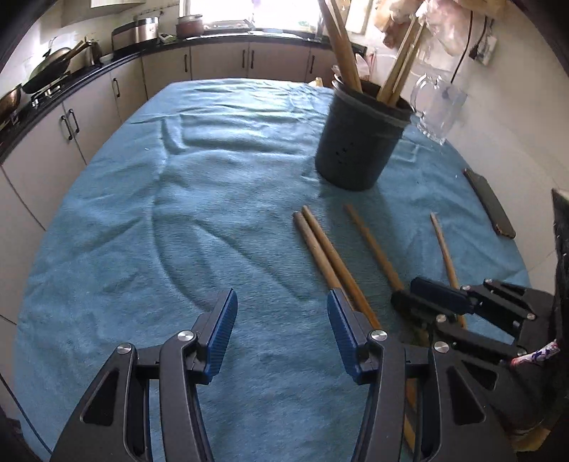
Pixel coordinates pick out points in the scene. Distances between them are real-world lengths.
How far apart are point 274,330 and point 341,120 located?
0.17 meters

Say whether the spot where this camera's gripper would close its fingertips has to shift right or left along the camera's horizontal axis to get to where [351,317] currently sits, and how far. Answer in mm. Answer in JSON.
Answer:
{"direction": "right", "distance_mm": 31}

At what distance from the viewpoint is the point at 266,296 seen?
14.3 cm

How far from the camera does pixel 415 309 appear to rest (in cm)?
12.4

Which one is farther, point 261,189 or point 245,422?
point 261,189

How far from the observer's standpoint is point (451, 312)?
4.07 inches

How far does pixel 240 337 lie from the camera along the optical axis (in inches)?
4.90

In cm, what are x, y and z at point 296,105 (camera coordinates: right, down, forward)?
(2.3, -23.0, 33.2)

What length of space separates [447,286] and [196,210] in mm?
213

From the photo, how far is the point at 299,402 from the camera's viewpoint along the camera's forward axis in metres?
0.10

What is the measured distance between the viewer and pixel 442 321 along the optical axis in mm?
97

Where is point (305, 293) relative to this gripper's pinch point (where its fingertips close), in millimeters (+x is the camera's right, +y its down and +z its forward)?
(16, 5, 18)

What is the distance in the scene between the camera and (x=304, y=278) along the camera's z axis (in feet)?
0.51

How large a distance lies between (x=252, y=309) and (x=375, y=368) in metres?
0.09

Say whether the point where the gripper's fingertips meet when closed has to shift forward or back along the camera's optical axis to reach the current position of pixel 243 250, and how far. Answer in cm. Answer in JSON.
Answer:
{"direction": "forward", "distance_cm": 3.0}

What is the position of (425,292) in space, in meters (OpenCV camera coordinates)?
(0.114, 0.044, 0.145)

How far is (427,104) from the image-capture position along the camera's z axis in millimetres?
353

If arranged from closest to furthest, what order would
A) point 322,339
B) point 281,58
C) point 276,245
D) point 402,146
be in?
point 322,339, point 276,245, point 402,146, point 281,58

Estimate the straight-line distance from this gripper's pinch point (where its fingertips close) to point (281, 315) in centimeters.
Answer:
1.8

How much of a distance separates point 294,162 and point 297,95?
0.24m

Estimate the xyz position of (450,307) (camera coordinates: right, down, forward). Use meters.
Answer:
(0.125, 0.053, 0.121)

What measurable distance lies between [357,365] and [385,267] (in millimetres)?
117

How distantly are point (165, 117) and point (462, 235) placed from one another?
457mm

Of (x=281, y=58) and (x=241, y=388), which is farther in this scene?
(x=281, y=58)

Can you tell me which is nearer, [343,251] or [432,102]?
[343,251]

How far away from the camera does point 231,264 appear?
15.3cm

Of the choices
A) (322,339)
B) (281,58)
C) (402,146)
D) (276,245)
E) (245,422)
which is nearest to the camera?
(245,422)
